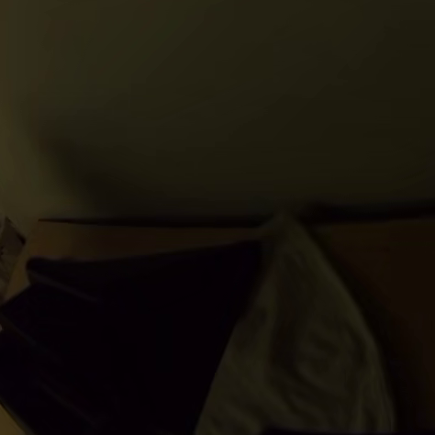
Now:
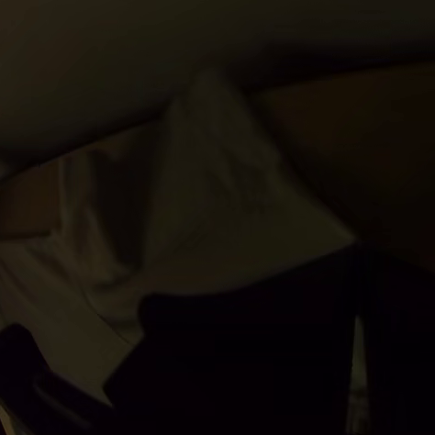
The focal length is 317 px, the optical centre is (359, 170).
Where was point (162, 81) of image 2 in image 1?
[294, 207]
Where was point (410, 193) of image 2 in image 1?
[422, 272]
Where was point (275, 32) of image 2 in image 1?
[365, 196]
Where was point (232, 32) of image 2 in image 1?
[344, 193]
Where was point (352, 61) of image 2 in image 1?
[399, 214]
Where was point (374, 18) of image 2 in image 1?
[412, 195]
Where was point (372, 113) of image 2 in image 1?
[408, 240]
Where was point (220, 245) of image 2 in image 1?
[341, 286]
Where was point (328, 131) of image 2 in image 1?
[389, 246]
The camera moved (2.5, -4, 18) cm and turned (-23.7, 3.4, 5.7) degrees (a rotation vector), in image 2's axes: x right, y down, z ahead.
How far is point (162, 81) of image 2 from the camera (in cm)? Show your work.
In image 1: (294, 207)
Lens distortion: too large to triangulate
Estimated depth ≈ 16.8 cm
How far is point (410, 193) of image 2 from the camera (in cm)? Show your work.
In image 1: (422, 272)
Lens distortion: too large to triangulate
Estimated depth ≈ 12.0 cm
